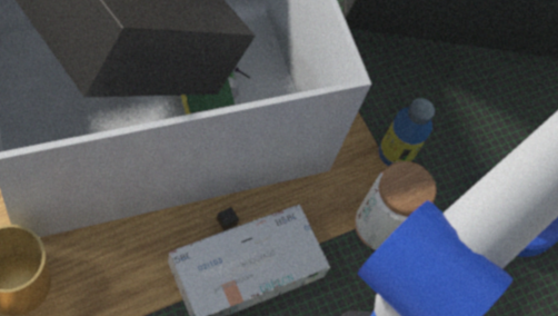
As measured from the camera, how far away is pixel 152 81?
3.038 feet

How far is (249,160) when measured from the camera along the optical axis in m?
1.017

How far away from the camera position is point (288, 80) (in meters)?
1.176

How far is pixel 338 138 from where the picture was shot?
1040mm

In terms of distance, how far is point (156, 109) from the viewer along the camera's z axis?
44.24 inches

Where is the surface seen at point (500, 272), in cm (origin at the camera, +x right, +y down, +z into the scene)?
(18.5, 9.5, 71.9)

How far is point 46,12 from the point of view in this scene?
90.5 cm

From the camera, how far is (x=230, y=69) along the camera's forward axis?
1.002 m

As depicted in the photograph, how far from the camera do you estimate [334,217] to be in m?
1.098

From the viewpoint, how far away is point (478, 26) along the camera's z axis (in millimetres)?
1193
